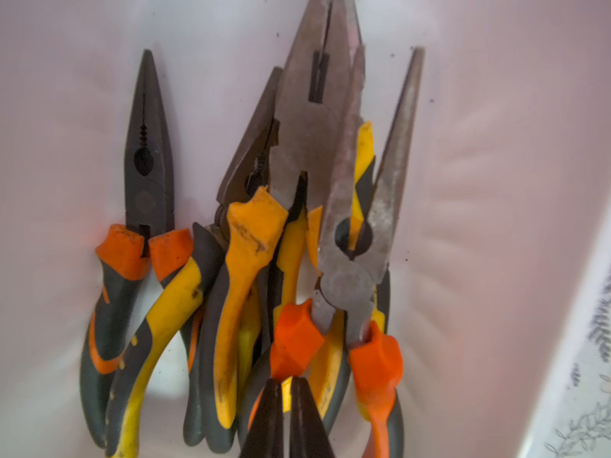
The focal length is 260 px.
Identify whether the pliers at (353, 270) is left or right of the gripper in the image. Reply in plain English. Relative to the end effector, the pliers at (353, 270) falls on the right.
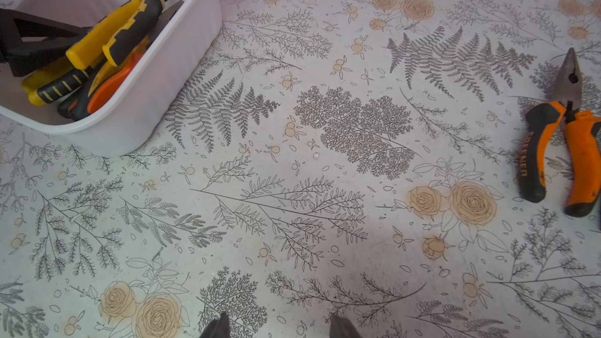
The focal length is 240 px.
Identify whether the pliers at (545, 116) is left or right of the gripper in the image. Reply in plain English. Relative to the end effector, the pliers at (545, 116) falls on the right.
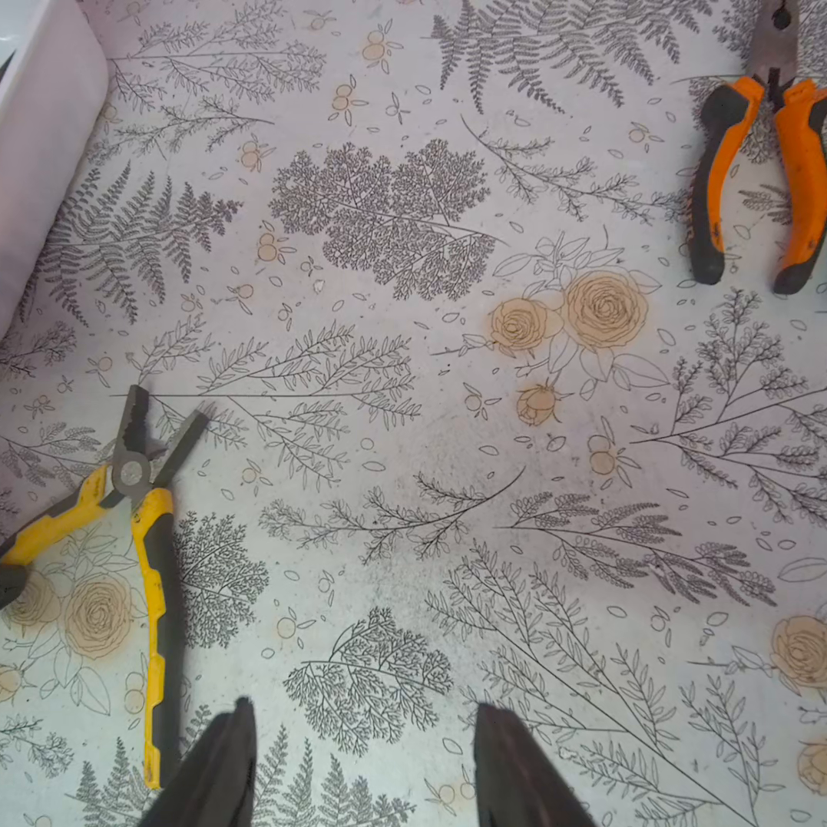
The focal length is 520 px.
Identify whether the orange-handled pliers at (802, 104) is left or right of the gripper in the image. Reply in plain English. Relative to the end effector, the orange-handled pliers at (802, 104) falls on the right.
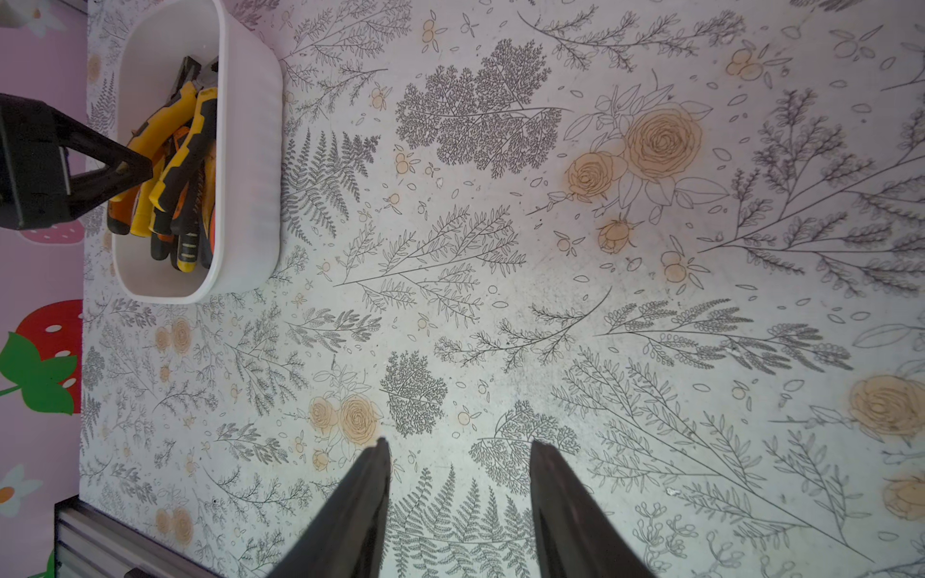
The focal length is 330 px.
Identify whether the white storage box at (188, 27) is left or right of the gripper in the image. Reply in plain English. Relative to the end effector, the white storage box at (188, 27) falls on the left.
